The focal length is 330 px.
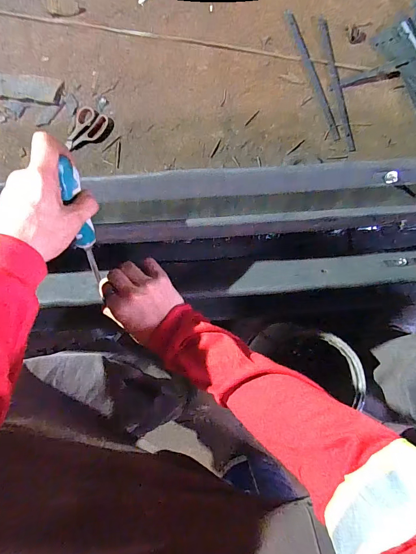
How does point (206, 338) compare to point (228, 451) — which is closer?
point (206, 338)

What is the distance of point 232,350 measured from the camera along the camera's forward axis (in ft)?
1.135

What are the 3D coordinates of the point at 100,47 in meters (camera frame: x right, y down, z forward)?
(-0.251, -0.540, 0.771)

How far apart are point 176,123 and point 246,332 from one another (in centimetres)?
50.3

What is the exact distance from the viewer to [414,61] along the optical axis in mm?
754

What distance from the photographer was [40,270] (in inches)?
11.50

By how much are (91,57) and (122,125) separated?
0.179 m

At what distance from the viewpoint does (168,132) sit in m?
0.758

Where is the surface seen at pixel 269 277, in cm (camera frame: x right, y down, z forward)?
(7.9, 0.1, 42.3)

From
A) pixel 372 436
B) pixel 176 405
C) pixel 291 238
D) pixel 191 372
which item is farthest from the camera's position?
pixel 176 405

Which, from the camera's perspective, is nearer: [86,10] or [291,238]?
[291,238]

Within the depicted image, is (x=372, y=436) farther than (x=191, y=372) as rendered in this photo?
No

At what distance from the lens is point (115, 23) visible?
779mm

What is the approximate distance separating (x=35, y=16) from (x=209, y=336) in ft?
2.921

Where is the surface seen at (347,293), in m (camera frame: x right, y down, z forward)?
(0.265, 0.031, 0.623)

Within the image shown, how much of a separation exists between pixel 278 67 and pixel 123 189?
0.580 m

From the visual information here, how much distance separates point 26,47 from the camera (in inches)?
29.96

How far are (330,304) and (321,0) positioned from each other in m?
0.730

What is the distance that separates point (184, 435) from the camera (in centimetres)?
66.3

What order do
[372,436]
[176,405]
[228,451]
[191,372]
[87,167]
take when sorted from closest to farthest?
[372,436] < [191,372] < [176,405] < [228,451] < [87,167]

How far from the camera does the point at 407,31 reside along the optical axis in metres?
0.766

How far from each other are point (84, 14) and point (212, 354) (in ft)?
2.876

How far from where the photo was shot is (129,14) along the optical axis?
0.782 metres
